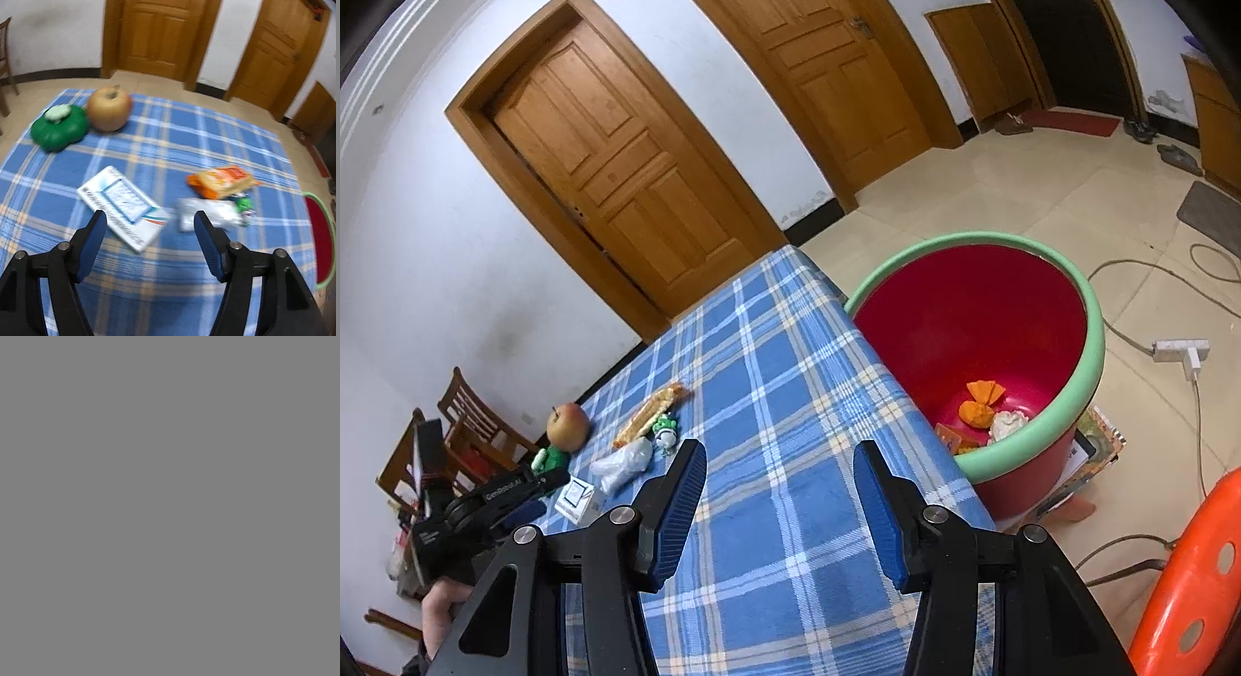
1. What's the camera depth reading for the orange snack packet at x=223, y=181?
7.5 in
2. What's the camera depth reading for the spot at pixel x=204, y=201?
6.5 in
3. What's the camera depth reading for the green pumpkin-shaped container at x=59, y=128?
7.2 in
4. What's the camera depth reading for the spot at pixel x=215, y=49?
48.0 in
5. What's the camera depth reading for the small green-and-white wrapper at x=244, y=203?
7.5 in
6. What's the camera depth reading for the apple at x=109, y=108?
7.7 in
